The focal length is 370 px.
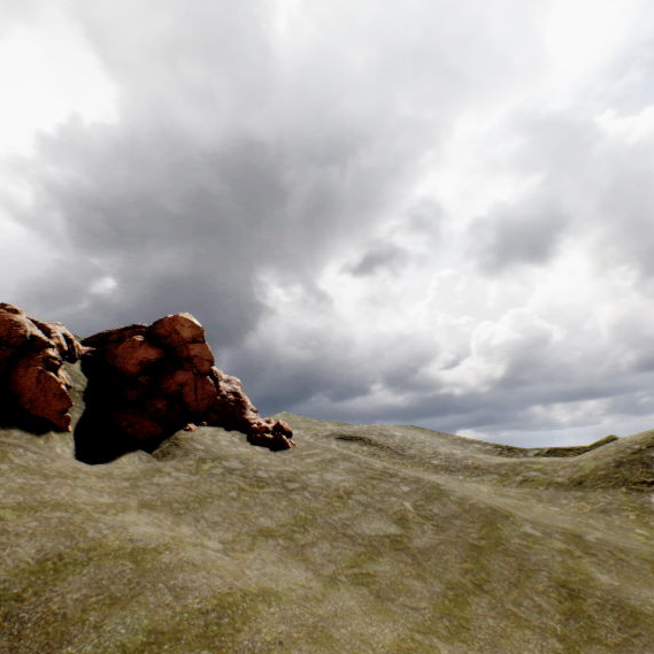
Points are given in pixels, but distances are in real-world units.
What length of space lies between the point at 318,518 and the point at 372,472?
6727 mm

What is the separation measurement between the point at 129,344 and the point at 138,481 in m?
12.0

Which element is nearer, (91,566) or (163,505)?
(91,566)

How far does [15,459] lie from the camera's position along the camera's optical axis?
13654mm

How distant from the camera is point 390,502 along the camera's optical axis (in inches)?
712

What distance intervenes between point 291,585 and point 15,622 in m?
6.40

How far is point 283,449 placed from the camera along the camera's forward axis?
23640 mm

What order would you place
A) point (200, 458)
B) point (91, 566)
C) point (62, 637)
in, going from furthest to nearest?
point (200, 458) → point (91, 566) → point (62, 637)

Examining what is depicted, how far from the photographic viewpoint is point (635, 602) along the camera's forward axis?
1225 centimetres

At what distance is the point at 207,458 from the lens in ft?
64.1

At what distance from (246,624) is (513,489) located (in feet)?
94.9

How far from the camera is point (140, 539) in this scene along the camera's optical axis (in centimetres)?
1015

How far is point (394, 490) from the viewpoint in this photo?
766 inches

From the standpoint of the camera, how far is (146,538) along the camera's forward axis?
1027cm

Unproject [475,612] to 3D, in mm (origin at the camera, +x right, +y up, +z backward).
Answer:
(4719, -9127, -11338)

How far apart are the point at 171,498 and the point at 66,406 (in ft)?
23.9

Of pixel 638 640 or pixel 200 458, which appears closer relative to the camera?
pixel 638 640

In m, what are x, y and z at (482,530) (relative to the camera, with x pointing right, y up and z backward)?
(7.08, -9.37, -16.40)

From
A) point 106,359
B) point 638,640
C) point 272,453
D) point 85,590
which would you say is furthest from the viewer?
point 106,359

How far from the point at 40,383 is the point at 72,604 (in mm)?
12528

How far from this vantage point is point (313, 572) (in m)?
11.7

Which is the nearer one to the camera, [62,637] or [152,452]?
[62,637]

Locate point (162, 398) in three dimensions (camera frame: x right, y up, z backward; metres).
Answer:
(-10.58, -4.70, -23.59)
